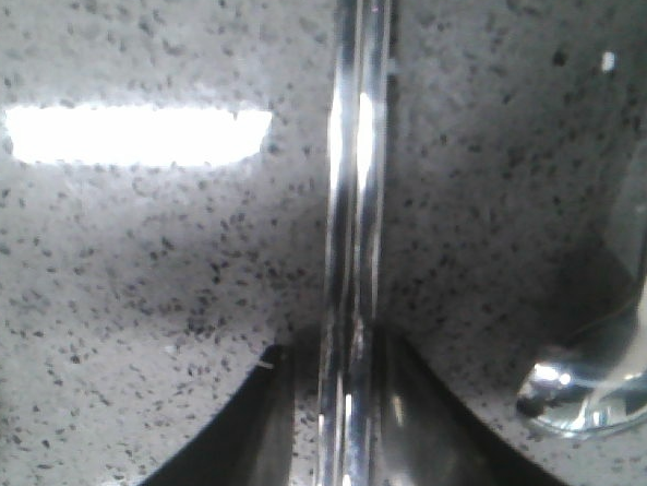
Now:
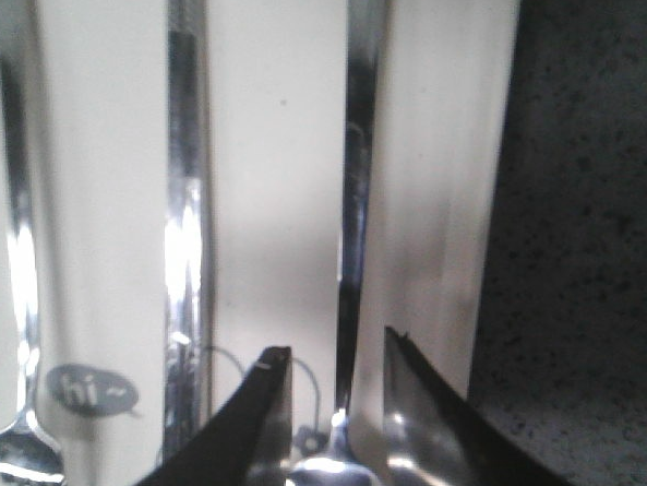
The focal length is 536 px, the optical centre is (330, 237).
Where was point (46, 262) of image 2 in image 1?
out of view
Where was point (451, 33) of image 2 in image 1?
out of view
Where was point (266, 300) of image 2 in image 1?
out of view
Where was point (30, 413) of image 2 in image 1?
out of view
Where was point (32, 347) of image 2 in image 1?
out of view
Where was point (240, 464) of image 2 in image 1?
on the gripper
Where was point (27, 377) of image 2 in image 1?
out of view
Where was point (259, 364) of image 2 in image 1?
on the gripper
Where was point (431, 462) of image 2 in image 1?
on the gripper
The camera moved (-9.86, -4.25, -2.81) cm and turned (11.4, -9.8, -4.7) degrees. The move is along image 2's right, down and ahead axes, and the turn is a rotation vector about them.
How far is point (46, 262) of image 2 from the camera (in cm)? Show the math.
Same point in image 1: out of view, so can't triangulate
Depth by eye ≈ 16.3 cm
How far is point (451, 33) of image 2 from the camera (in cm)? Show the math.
Same point in image 1: out of view, so can't triangulate
Depth by eye ≈ 12.7 cm
